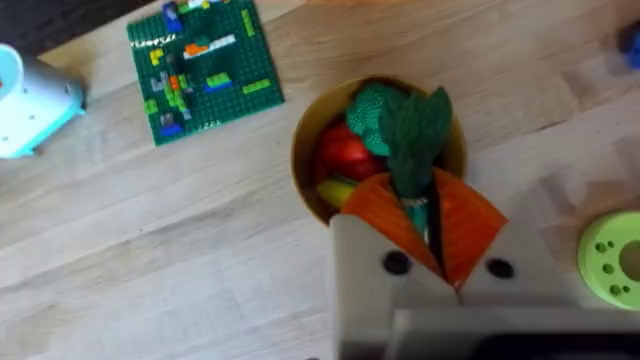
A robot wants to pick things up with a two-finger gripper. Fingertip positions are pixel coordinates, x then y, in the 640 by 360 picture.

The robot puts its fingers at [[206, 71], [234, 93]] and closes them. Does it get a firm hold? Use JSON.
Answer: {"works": true}

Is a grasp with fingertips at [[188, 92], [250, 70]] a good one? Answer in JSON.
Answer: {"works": false, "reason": "blocked"}

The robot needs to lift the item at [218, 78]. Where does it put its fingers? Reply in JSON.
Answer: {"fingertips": [[215, 65], [222, 96]]}

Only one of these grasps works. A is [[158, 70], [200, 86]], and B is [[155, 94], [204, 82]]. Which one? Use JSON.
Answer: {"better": "B", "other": "slips"}

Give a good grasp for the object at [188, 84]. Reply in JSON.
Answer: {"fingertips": [[160, 88], [198, 80]]}

